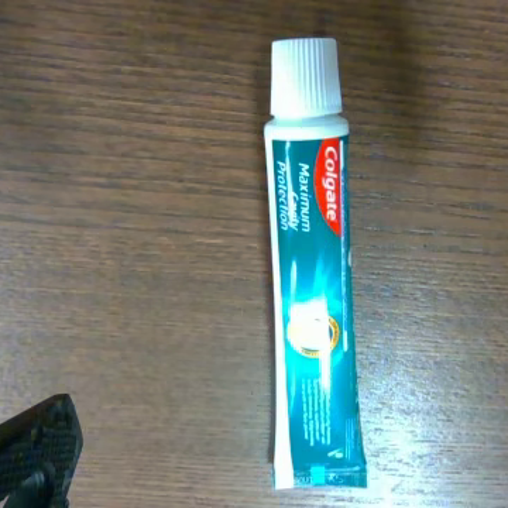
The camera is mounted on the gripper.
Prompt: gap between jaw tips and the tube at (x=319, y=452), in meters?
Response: 0.067 meters.

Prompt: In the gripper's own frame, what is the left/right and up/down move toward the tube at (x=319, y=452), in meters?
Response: Right by 0.007 meters and down by 0.053 meters.

